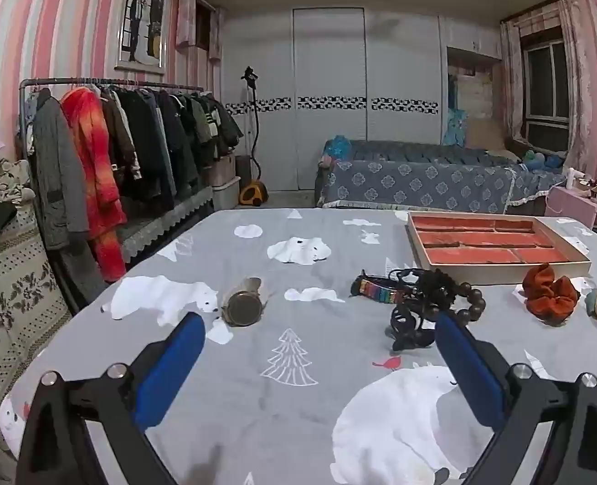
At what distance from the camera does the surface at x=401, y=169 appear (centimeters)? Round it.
156 centimeters.
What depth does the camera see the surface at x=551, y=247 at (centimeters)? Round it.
41 centimeters.
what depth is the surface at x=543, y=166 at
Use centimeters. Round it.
185 centimeters.
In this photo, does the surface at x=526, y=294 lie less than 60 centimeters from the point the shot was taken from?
Yep.
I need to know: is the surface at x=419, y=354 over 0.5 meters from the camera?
Nope.
